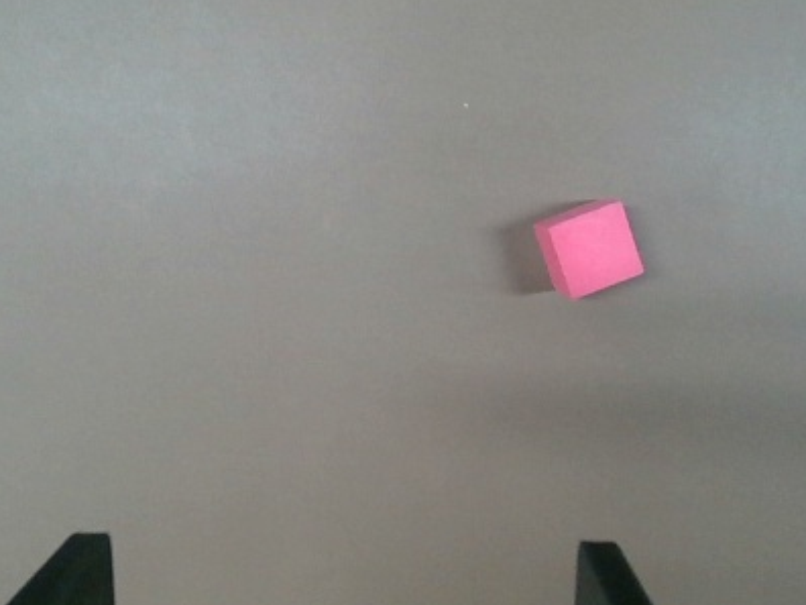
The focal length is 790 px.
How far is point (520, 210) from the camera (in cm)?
65.5
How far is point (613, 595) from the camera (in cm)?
12.7
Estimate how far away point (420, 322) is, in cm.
66.5
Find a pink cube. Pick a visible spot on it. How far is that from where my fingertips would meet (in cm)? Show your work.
Where the fingertips would meet: at (345, 584), depth ≈ 16.4 cm
Pink cube: at (589, 251), depth ≈ 59.9 cm
Ahead = object depth − fingertip depth = 59.9 − 16.4 = 43.5 cm
Right of the fingertips ≈ 15.8 cm
Down from the fingertips ≈ -8.8 cm
Total distance = √(ahead² + right² + down²) = √(43.5² + 15.8² + (-8.8)²) = 47.1 cm
